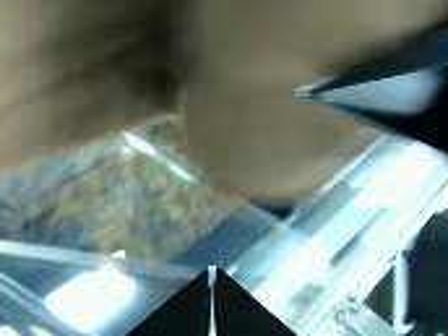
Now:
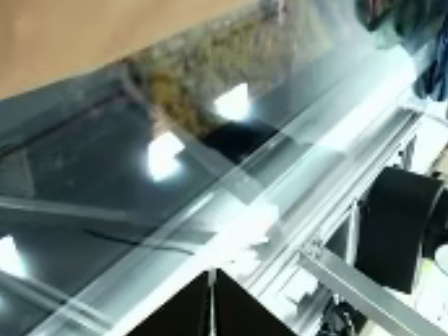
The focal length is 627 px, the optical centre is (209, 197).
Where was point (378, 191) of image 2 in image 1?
[423, 241]
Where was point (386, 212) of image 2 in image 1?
[433, 261]
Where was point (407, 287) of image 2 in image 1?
out of view
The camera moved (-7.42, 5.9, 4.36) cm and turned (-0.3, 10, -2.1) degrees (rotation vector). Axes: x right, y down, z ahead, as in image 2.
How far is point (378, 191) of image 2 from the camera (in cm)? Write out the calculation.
Same point in image 1: (423, 241)
Lens distortion: small
With the camera's turn undone = (423, 241) rotated by (0.3, -10, 2.1) degrees = (305, 241)
Shift in x = 305 − 378 = -73 px
Pixels from centre = 305 − 209 = 96 px
Depth = (focal length × move right − pixels from centre × move ahead) ÷ shift = (627 × (-7.42) − 96 × 4.36) ÷ (-73) = (-4652.34 − 418.56) ÷ (-73) = -5070.9 ÷ (-73) = 69.5 cm
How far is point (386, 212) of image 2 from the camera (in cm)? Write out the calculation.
Same point in image 1: (433, 261)
Lens distortion: small
With the camera's turn undone = (433, 261) rotated by (0.3, -10, 2.1) degrees = (313, 261)
Shift in x = 313 − 386 = -73 px
Pixels from centre = 313 − 209 = 104 px
Depth = (focal length × move right − pixels from centre × move ahead) ÷ shift = (627 × (-7.42) − 104 × 4.36) ÷ (-73) = (-4652.34 − 453.44) ÷ (-73) = -5105.78 ÷ (-73) = 69.9 cm
